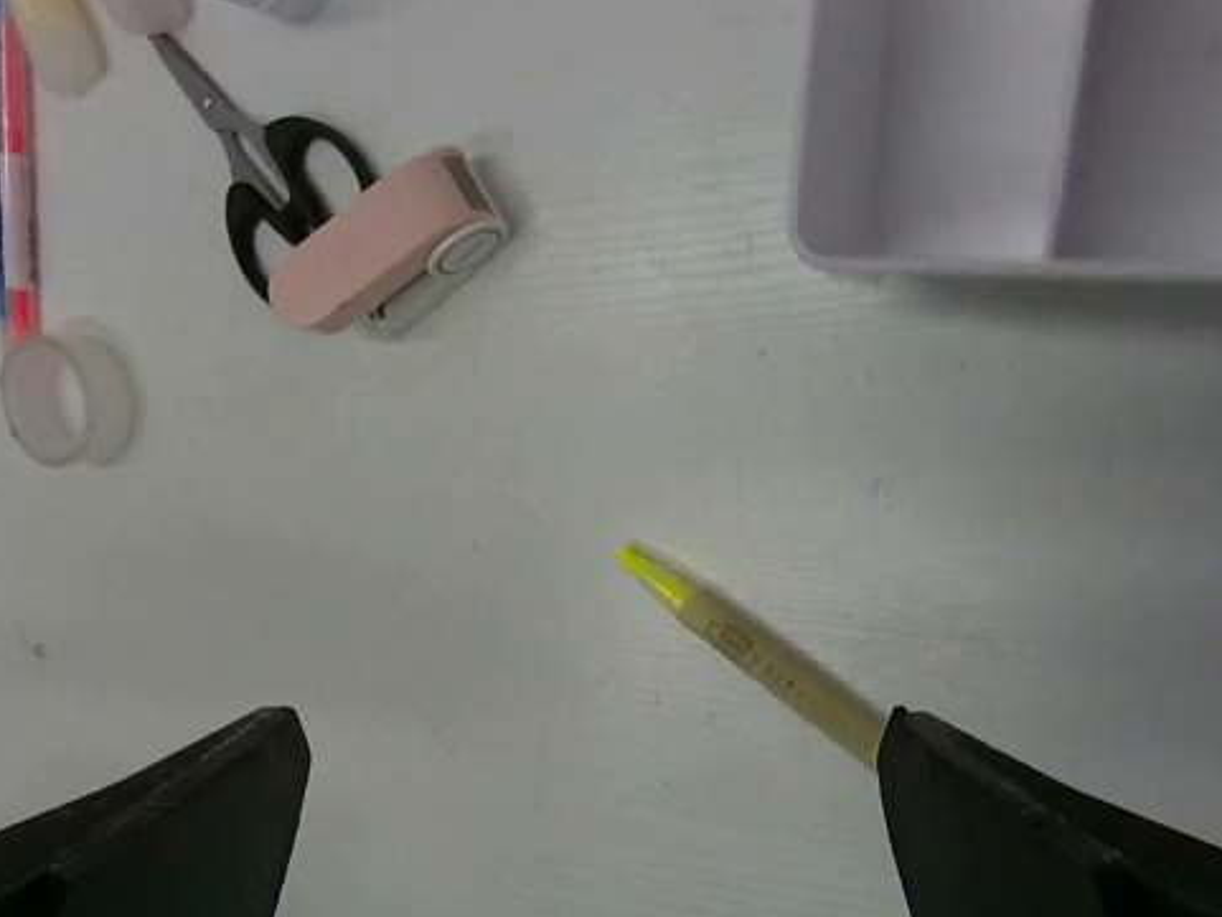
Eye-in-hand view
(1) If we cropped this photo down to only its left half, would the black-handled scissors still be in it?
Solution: Yes.
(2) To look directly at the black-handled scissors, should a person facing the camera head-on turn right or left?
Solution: Right.
